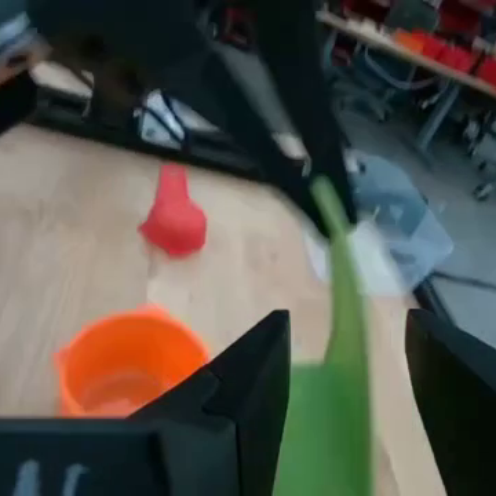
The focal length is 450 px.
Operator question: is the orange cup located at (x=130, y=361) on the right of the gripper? No
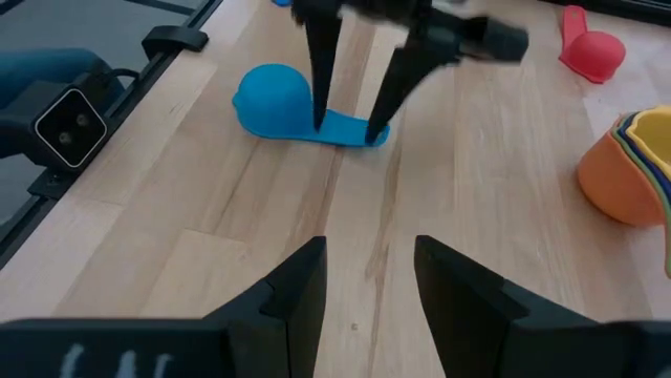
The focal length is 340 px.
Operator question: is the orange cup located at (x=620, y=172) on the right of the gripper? Yes
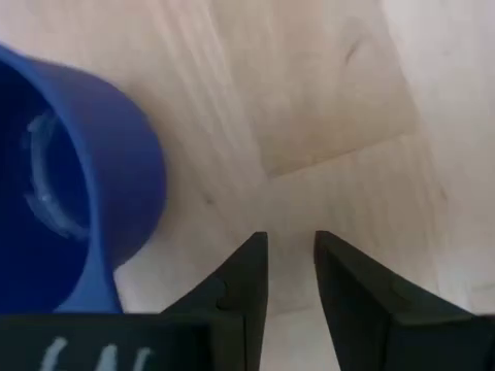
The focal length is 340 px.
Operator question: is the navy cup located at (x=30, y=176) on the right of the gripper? No
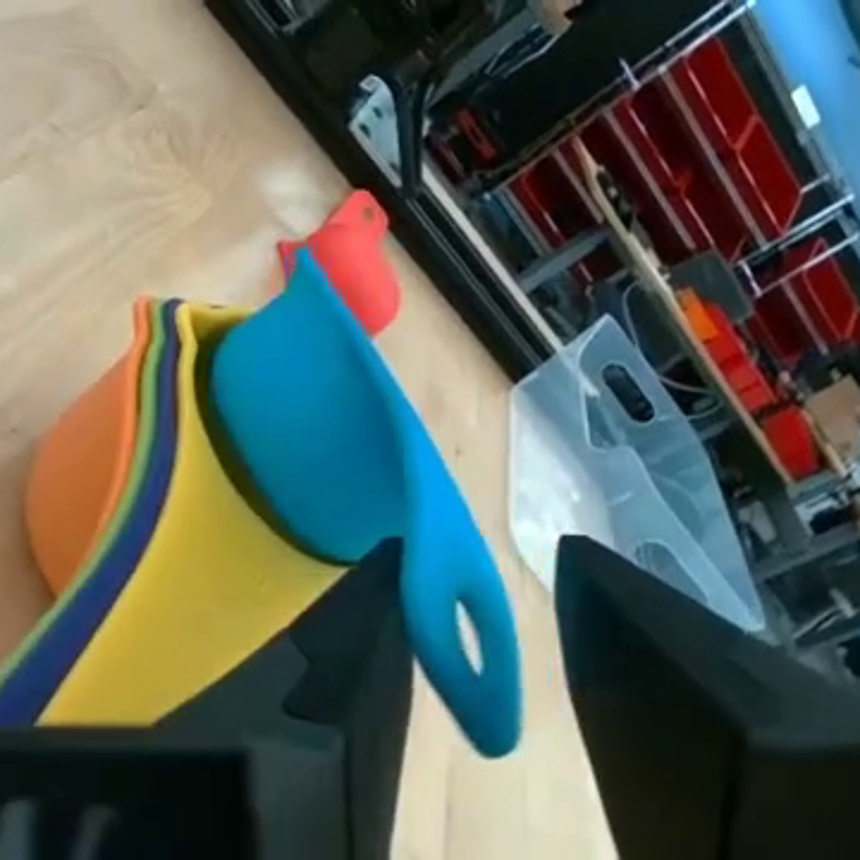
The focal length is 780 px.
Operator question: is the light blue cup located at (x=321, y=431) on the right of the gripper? No
